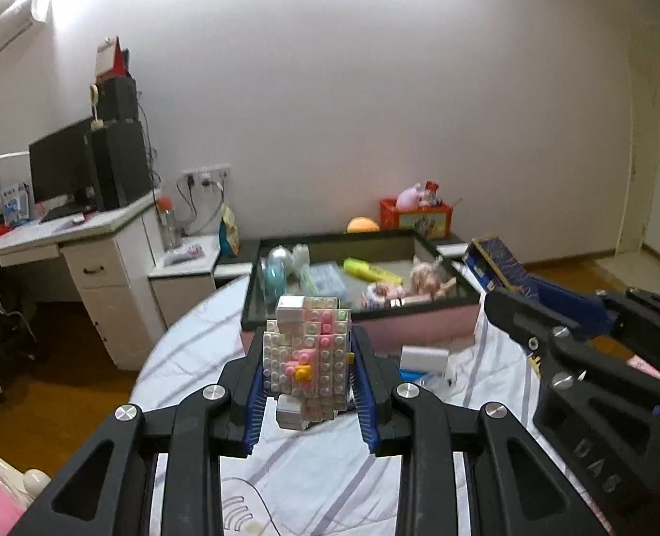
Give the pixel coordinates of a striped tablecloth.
(314, 482)
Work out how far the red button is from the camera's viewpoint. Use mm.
I don't see the red button anywhere in the frame.
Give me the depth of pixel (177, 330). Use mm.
About 359 mm
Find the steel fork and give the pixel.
There isn't a steel fork in this view.
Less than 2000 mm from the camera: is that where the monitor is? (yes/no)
Yes
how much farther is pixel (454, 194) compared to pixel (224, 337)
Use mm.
About 1177 mm
